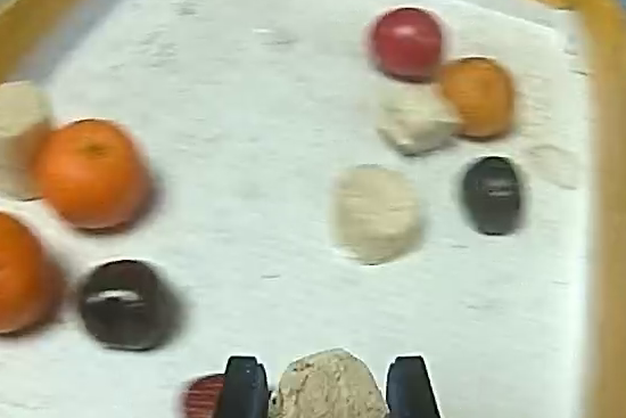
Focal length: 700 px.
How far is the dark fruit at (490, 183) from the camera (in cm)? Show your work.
True size: about 2.6 cm
Edge pixels: (488, 156), (494, 234)
Size in pixels = sqrt((494 - 488)^2 + (234 - 156)^2) = 78 px
Distance = focal length * true size / size in pixels = 700 * 2.6 / 78 = 23.3 cm
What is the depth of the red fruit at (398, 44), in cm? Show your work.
True size: about 2.9 cm
Edge pixels: (370, 44), (442, 44)
Size in pixels = 442 - 370 = 72 px
Distance = focal length * true size / size in pixels = 700 * 2.9 / 72 = 28.2 cm
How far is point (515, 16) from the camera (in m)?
0.33
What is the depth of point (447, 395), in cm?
19.0
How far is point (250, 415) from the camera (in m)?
0.11
